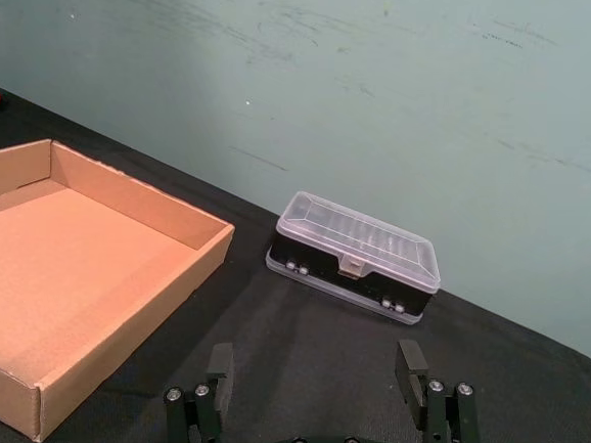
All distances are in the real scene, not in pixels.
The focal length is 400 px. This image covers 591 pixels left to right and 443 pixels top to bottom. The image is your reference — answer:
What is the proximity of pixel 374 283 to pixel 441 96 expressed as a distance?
38.9 centimetres

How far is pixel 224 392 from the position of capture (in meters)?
0.14

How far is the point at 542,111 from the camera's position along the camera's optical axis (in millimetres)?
588

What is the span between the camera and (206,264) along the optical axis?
31.9 centimetres

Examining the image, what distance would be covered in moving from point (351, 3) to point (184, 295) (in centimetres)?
52.7

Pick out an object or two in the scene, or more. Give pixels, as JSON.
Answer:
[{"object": "clear-lidded plastic case", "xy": [356, 254]}]

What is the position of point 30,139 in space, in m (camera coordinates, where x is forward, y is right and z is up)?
(0.441, -0.299, 0.092)

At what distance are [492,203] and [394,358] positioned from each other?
1.399 feet

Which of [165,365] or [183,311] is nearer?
[165,365]

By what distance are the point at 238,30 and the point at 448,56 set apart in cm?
34.4

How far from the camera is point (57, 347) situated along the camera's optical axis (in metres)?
0.23

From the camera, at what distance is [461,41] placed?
0.59m

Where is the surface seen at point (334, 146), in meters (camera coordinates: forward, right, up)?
(0.706, 0.068, 0.131)

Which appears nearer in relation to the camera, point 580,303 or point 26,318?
point 26,318

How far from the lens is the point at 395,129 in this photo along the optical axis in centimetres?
66.3

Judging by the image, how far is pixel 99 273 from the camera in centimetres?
30.0

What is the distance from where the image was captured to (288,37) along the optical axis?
661 millimetres

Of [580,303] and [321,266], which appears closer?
[321,266]
